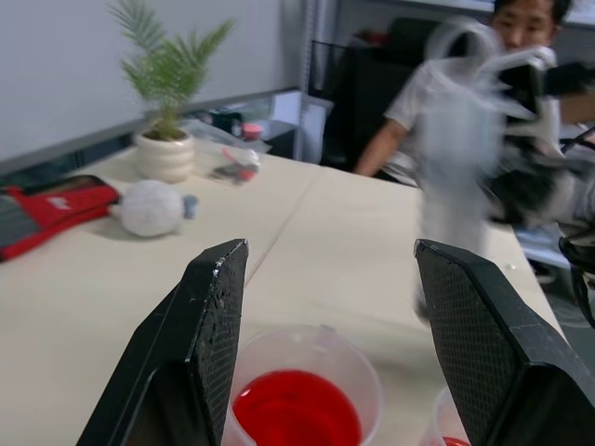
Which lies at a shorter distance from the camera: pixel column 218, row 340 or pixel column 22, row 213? pixel column 218, row 340
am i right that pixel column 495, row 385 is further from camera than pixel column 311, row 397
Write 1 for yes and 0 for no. 0
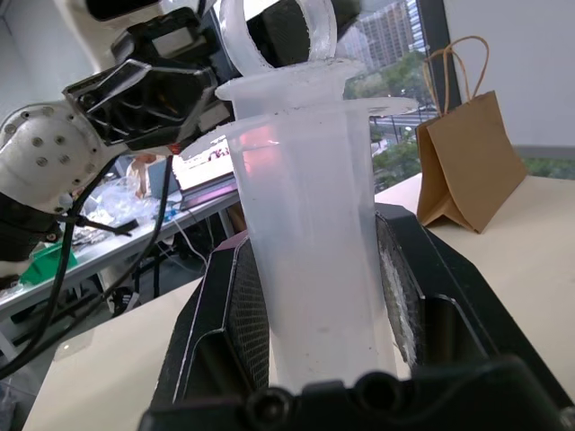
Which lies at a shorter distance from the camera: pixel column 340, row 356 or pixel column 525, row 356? pixel column 525, row 356
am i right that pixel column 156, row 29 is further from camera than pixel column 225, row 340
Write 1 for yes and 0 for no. 1
